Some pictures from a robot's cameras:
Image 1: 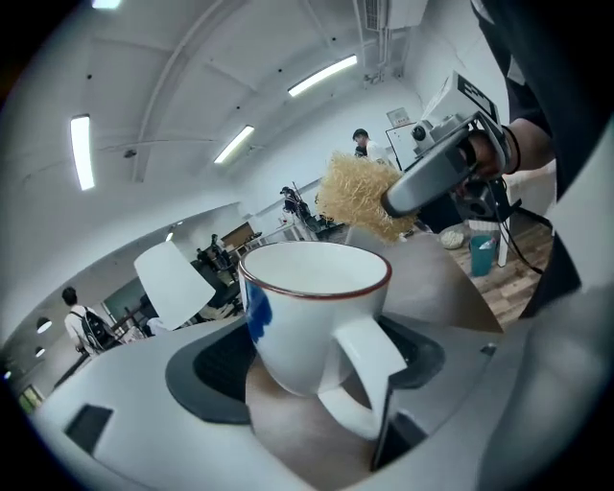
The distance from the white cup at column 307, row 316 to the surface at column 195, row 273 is 0.39m.
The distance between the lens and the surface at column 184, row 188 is 3.10m.
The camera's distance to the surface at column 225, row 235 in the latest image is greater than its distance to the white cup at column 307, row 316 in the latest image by 5.34m.
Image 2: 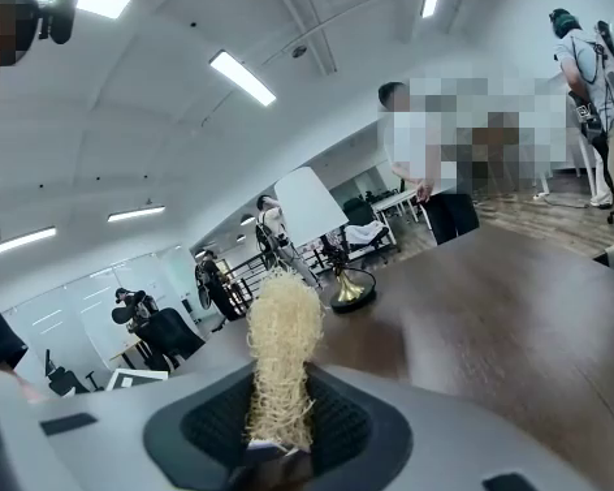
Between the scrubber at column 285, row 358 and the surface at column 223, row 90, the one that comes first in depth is the scrubber at column 285, row 358.
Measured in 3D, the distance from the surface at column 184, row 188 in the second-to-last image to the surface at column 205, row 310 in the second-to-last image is 3.26m.
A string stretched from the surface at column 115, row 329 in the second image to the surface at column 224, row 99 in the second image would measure 4.77m.
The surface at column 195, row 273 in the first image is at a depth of 0.31m.
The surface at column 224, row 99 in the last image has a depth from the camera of 2.87m.
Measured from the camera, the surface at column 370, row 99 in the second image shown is 3.25m away.
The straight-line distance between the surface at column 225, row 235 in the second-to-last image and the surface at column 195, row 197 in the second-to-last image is 2.25m.
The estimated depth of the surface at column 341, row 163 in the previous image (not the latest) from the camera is 0.09m.
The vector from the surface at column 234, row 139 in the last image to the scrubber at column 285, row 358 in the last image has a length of 4.78m.
